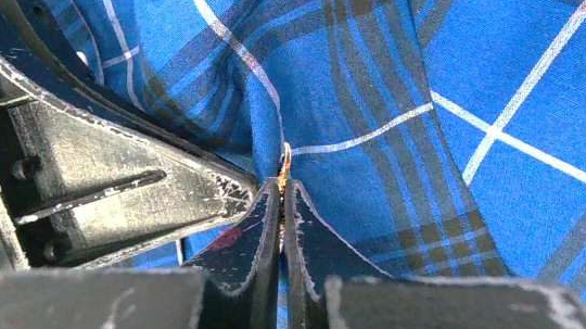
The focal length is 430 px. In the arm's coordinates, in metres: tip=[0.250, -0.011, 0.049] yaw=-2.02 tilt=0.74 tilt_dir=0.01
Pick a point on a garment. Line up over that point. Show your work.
Garment: pixel (428, 26)
Going straight down, the gripper lands at: (306, 168)
Offset right in the picture ≈ 0.043 m
Offset up in the picture ≈ 0.056 m
Picture right, in the arm's axes = (cos(yaw), sin(yaw)) = (cos(-2.02), sin(-2.02)) = (-0.434, -0.901)
Picture up, in the arm's axes = (-sin(yaw), cos(yaw)) = (0.901, -0.434)
Move = offset right × picture right + offset up × picture up = 0.043 × (-0.434, -0.901) + 0.056 × (0.901, -0.434) = (0.032, -0.063) m
New position = tip + move = (0.250, -0.011) + (0.032, -0.063) = (0.282, -0.074) m
Distance to move = √(0.032² + (-0.063)²) = 0.071 m
Lined up to begin with (within 0.02 m)? 0.071 ≥ 0.02, so no
